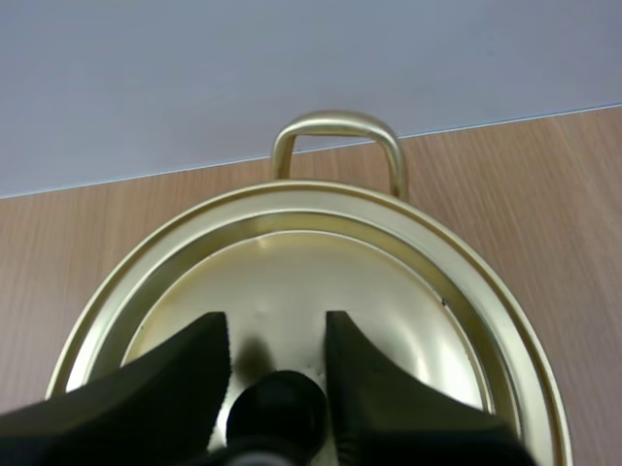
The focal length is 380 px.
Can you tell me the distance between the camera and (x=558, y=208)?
202 millimetres

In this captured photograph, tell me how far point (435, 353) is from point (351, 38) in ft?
0.461

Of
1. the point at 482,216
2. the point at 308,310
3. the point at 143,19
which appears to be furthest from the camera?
the point at 482,216

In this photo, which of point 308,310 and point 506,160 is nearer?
point 308,310

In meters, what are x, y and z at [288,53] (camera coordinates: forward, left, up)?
(0.178, 0.014, 0.084)

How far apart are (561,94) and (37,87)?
273 millimetres

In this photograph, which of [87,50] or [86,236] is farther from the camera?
[86,236]

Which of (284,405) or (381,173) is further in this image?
(381,173)

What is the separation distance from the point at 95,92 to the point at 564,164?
0.252 metres

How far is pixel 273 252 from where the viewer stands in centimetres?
14.5

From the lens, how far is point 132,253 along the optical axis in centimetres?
14.6

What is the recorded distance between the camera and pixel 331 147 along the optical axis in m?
0.234

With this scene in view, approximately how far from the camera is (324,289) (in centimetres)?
13.9

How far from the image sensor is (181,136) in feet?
0.712

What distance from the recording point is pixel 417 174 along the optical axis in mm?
220

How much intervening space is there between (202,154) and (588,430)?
9.69 inches

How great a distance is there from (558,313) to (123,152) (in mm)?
256

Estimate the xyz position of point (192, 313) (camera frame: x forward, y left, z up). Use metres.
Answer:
(0.143, 0.047, -0.031)

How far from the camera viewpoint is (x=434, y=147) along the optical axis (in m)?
0.224

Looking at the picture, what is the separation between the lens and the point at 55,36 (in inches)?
6.48

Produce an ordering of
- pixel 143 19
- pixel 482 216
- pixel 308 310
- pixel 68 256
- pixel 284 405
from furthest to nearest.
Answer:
pixel 68 256
pixel 482 216
pixel 143 19
pixel 308 310
pixel 284 405

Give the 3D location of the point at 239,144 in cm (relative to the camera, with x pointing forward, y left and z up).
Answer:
(22.7, 4.7, 5.3)

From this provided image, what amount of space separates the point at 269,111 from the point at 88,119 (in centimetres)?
9.8
